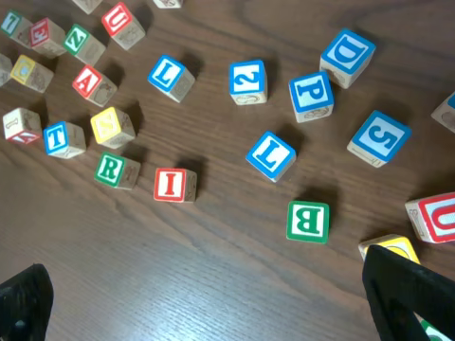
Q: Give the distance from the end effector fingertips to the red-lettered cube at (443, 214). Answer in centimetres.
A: about 20.4 cm
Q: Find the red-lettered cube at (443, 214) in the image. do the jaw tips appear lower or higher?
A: lower
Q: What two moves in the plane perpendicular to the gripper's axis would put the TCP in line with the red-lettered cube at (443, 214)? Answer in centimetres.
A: 16.8 cm to the right / 4.4 cm down
